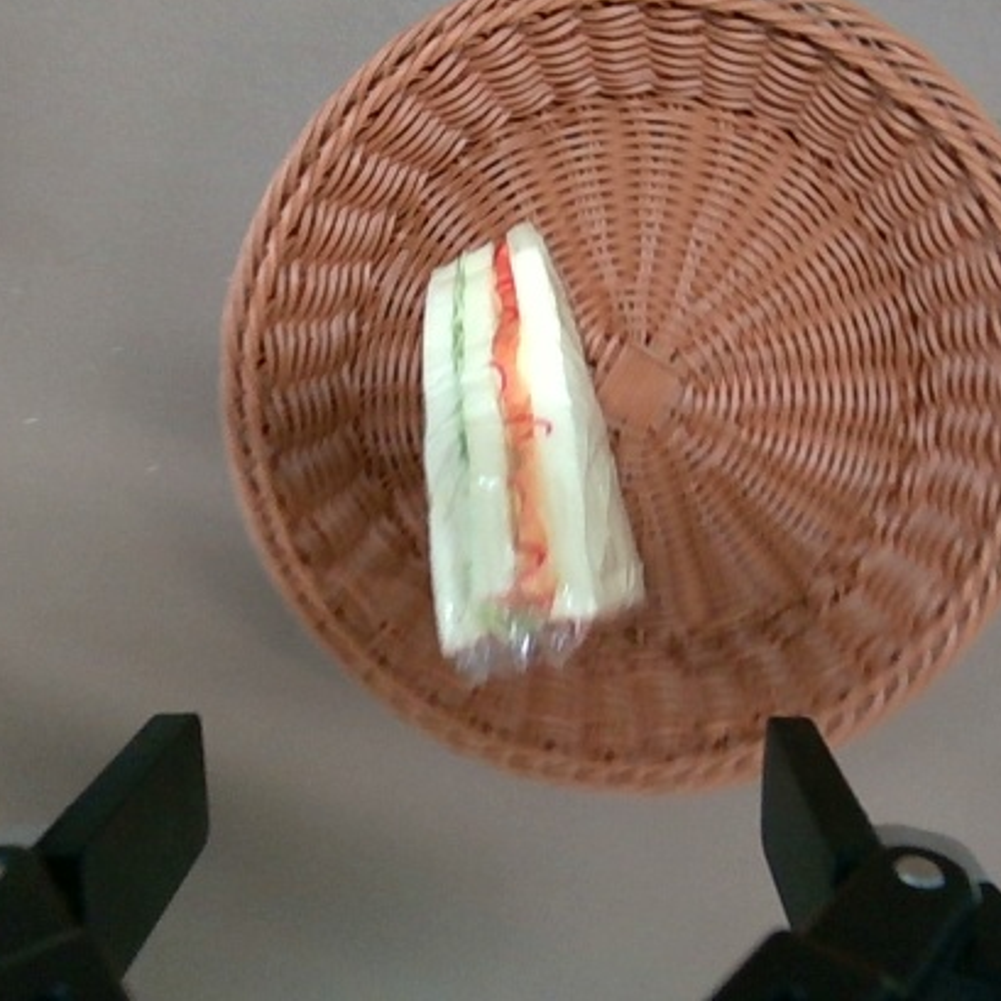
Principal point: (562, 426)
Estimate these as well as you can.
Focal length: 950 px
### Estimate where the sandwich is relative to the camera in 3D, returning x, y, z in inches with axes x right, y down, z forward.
(-0.6, 0.3, 11.3)

